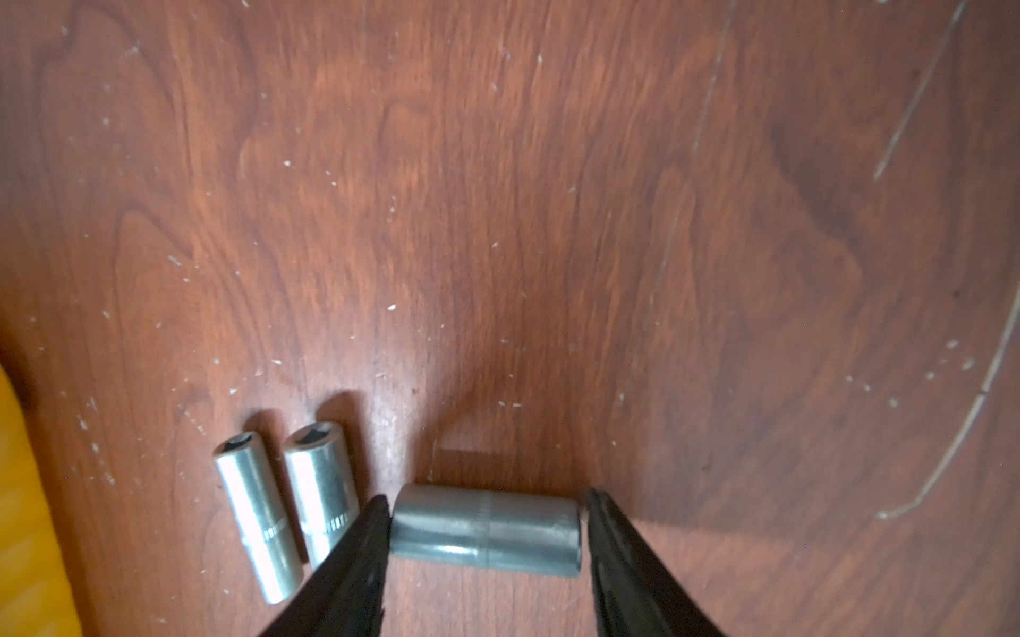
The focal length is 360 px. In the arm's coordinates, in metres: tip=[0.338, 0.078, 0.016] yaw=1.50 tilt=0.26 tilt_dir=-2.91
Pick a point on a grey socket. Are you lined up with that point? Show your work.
Grey socket: at (484, 529)
Where the gripper would land: (499, 518)
Offset right in the picture ≈ -0.003 m
Offset up in the picture ≈ 0.003 m
Picture right, in the arm's axes = (cos(yaw), sin(yaw)) = (cos(1.50), sin(1.50)) = (0.071, 0.997)
Picture up, in the arm's axes = (-sin(yaw), cos(yaw)) = (-0.997, 0.071)
Move = offset right × picture right + offset up × picture up = -0.003 × (0.071, 0.997) + 0.003 × (-0.997, 0.071) = (-0.003, -0.003) m
Target = tip + move = (0.338, 0.078) + (-0.003, -0.003) = (0.335, 0.075) m
Distance to move = √((-0.003)² + (-0.003)²) = 0.004 m
Lined up (within 0.02 m)? 0.004 < 0.02, so yes
